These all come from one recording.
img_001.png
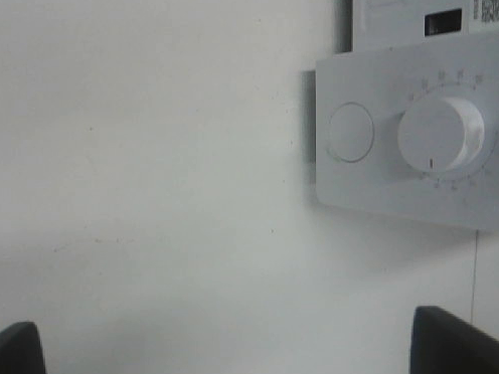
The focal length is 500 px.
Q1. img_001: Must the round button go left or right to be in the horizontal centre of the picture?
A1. Left

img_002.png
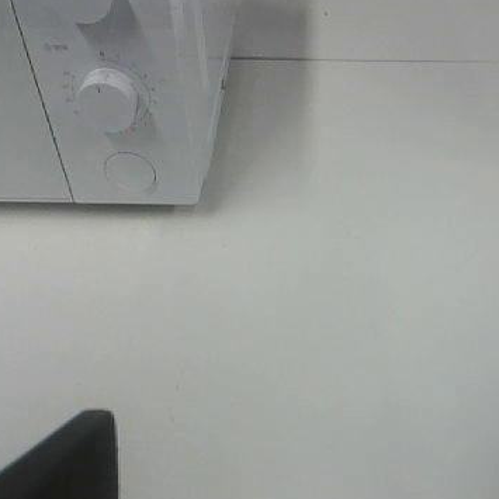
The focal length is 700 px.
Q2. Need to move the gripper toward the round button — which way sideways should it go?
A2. Left

